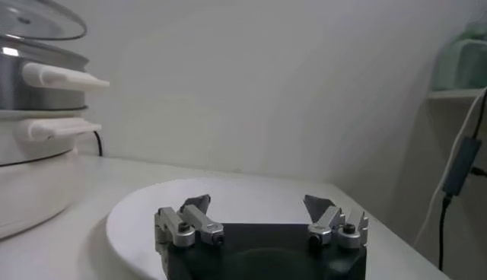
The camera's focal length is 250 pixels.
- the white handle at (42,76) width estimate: 2.1cm.
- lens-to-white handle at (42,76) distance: 25.9cm.
